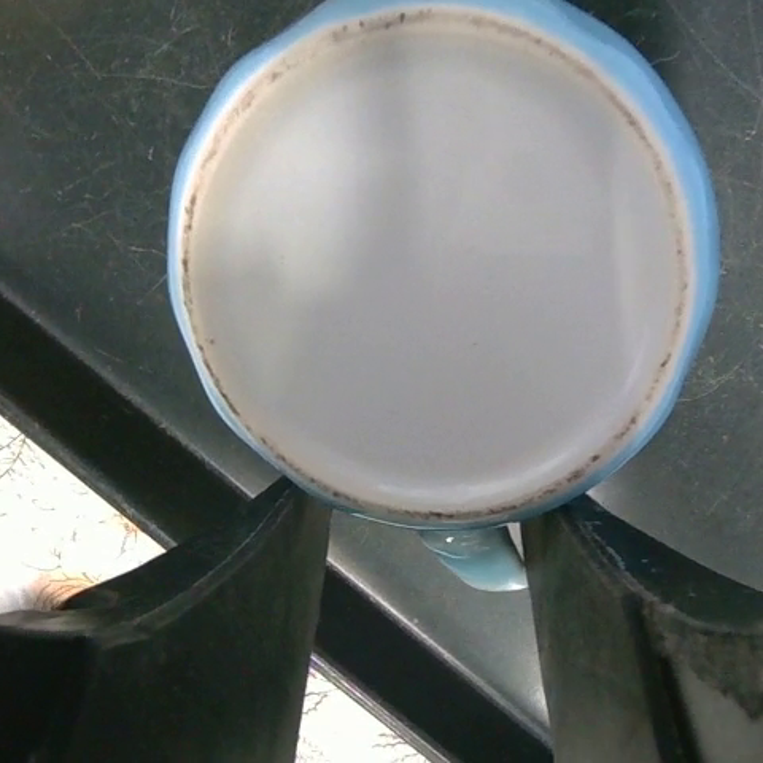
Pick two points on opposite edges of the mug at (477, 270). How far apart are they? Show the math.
Physical span ≈ 7.5 cm
Opposite edges: (202, 111), (680, 387)
Span in the image = sqrt((680 - 202)^2 + (387 - 111)^2) = 552 px
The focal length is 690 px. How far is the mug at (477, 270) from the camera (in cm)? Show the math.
Depth = focal length * physical span / span in the image = 690 * 7.5 / 552 = 9.4 cm
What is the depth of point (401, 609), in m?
0.221
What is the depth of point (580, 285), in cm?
9.2
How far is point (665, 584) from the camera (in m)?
0.080
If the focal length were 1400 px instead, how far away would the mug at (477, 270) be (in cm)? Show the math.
Depth = focal length * physical span / span in the image = 1400 * 7.5 / 552 = 19.0 cm
